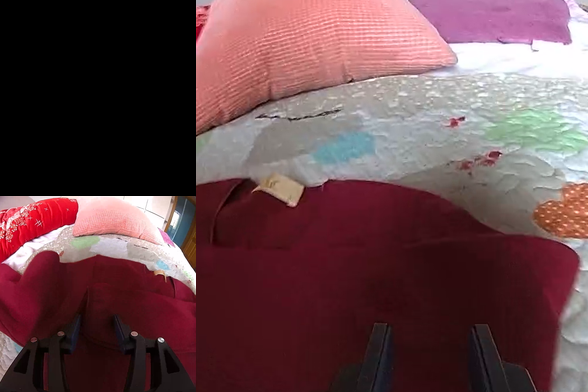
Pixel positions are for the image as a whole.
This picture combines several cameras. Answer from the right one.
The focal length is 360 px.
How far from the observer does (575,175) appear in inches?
9.72

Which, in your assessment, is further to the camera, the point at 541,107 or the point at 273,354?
the point at 541,107

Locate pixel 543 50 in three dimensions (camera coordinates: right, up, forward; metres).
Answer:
(0.230, 0.237, 0.499)

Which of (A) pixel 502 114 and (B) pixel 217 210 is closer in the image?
(B) pixel 217 210

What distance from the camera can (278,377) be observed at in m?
0.17

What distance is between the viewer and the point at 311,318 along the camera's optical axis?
191mm

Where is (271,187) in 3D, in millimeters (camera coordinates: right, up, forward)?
(-100, 9, 288)

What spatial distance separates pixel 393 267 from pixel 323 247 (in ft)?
0.18

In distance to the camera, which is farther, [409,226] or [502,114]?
[502,114]

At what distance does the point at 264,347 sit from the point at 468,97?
1.077 ft

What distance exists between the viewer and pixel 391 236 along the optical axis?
0.22m

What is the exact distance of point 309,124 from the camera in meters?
0.40

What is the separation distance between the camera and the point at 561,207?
22.8 centimetres

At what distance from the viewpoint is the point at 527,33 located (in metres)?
0.54

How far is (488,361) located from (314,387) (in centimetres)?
10.7

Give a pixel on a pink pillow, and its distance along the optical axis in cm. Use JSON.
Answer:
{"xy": [306, 35], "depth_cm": 43.0}

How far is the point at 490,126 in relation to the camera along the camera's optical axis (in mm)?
326

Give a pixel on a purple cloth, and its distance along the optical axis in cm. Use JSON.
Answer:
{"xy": [497, 12], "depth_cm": 60.8}

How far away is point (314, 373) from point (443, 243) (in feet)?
0.34
